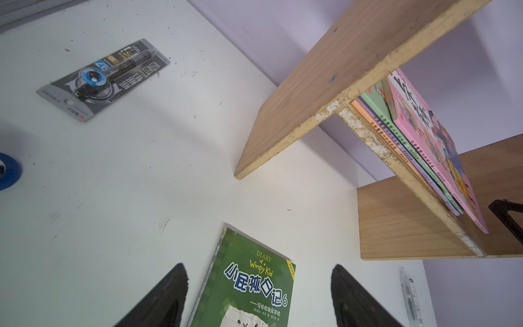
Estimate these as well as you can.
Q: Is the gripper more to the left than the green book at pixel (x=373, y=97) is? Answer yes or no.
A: Yes
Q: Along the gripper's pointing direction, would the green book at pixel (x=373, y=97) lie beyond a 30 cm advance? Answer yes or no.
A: No
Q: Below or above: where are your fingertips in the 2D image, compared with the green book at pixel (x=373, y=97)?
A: Below
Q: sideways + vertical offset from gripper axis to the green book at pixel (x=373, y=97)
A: 11.1 cm to the right / 6.5 cm up
